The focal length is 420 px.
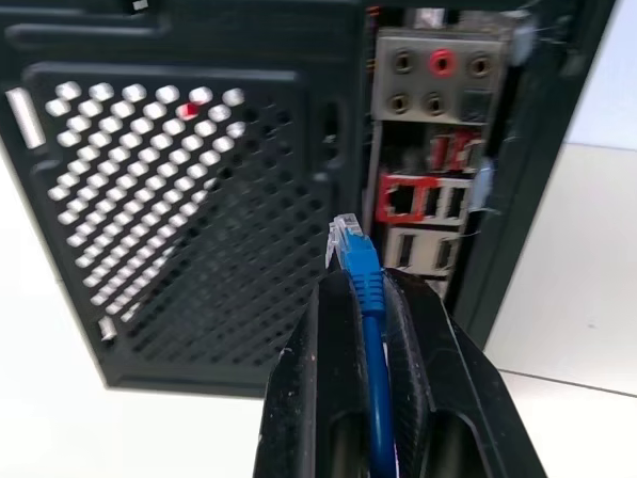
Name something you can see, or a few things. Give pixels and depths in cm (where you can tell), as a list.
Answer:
- blue ethernet cable (366,282)
- upright black computer tower (201,181): 15.1 cm

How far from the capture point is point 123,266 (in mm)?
175

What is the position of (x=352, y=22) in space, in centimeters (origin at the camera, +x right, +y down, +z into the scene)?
(1.0, -6.1, 11.9)

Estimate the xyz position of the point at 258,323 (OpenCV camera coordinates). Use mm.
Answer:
(-27, 39, 193)

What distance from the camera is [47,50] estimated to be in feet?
0.421

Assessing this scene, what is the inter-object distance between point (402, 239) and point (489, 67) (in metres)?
0.068

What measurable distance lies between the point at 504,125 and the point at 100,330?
0.630ft

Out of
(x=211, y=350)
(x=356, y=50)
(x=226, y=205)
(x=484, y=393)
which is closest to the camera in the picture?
(x=484, y=393)

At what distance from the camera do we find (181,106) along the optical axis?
13.4cm

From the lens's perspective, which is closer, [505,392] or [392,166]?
[505,392]

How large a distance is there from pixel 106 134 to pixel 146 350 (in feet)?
0.360

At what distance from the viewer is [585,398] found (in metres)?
0.233

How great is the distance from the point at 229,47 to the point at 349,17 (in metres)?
0.035

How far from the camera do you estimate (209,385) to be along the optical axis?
221 mm

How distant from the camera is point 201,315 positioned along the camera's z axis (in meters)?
0.190

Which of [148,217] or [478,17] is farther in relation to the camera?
[148,217]

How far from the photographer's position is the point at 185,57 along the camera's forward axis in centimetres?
12.5

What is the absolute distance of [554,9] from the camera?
113mm
